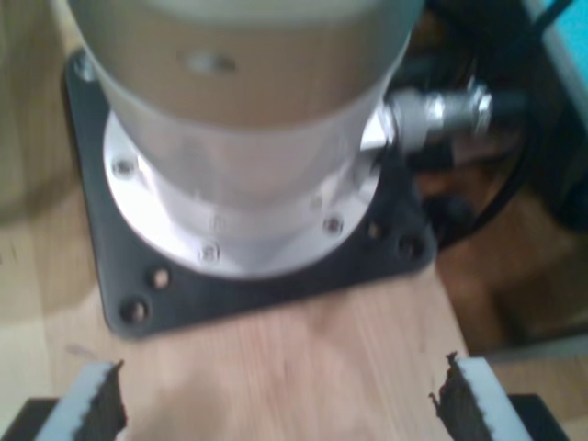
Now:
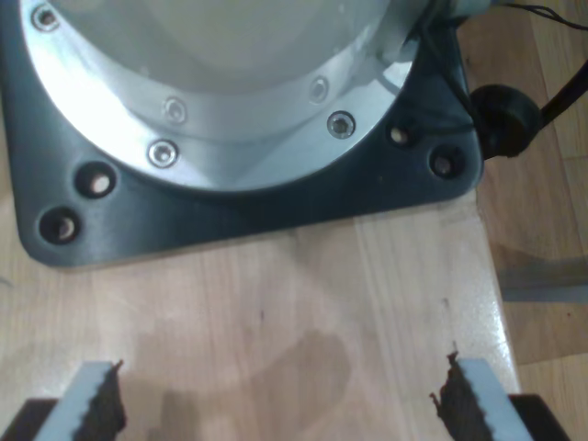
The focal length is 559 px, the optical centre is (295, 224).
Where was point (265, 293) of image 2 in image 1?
[286, 349]
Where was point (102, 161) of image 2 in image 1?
[167, 257]
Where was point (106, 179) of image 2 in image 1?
[166, 271]
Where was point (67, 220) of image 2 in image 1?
[139, 303]
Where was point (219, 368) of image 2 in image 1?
[255, 410]
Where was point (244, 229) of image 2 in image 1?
[271, 298]
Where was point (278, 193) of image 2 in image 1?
[293, 271]
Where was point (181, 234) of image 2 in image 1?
[223, 308]
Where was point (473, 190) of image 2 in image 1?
[432, 264]
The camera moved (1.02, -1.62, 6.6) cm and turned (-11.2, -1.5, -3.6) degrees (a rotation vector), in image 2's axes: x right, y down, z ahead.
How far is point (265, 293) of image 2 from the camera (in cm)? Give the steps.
Match in image 1: (286, 349)
Lens distortion: small
With the camera's turn undone = (286, 349) rotated by (11.2, 1.5, 3.6) degrees = (296, 237)
Disparity in y = 237 - 293 = -56 px
Pixels from centre = 237 - 224 = 13 px
Depth = (focal length × move down - pixels from centre × move ahead) / disparity = (559 × (-1.62) - 13 × 6.6) / (-56) = (-905.58 - 85.8) / (-56) = -991.38 / (-56) = 17.7 cm
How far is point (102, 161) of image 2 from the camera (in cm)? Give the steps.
Match in image 1: (167, 257)
Lens distortion: small
With the camera's turn undone = (167, 257) rotated by (11.2, 1.5, 3.6) degrees = (183, 140)
Disparity in x = 183 - 102 = 81 px
Pixels from centre = 183 - 295 = -112 px
Depth = (focal length × move right - pixels from centre × move ahead) / disparity = (559 × 1.02 - (-112) × 6.6) / 81 = (570.18 - (-739.2)) / 81 = 1309.38 / 81 = 16.2 cm
